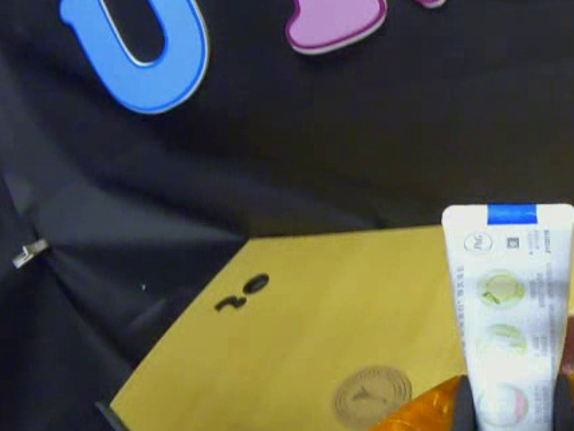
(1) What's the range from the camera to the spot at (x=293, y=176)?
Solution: About 674 millimetres.
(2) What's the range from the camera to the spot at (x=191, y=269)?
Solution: About 951 millimetres.
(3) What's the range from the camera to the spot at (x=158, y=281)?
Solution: About 957 millimetres.
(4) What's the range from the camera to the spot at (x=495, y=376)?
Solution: About 111 millimetres.
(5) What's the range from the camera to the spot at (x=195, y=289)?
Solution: About 955 millimetres.
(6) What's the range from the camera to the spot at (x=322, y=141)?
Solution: About 576 millimetres.
